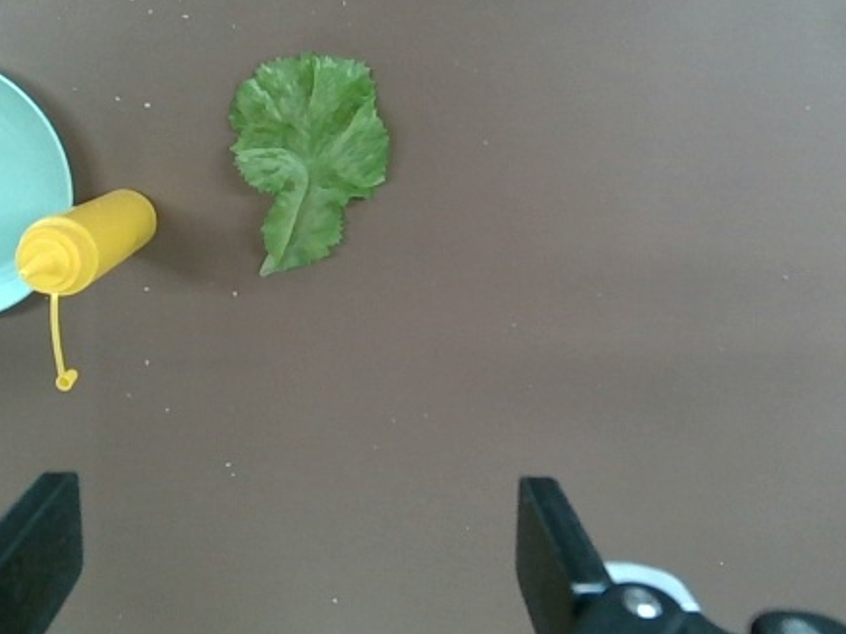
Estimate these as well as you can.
(1) Horizontally in the camera view, the space between the lettuce leaf and the yellow squeeze bottle at (x=74, y=247) lies on which side of the lettuce leaf, left or right?
Solution: left
(2) Viewed from the camera, which direction does the lettuce leaf move if it trades places with the yellow squeeze bottle at (x=74, y=247): left or right?
Solution: left
(3) If the image is read out row by row starting from the top, is the lettuce leaf reached after the yellow squeeze bottle at (x=74, y=247)?
Solution: no
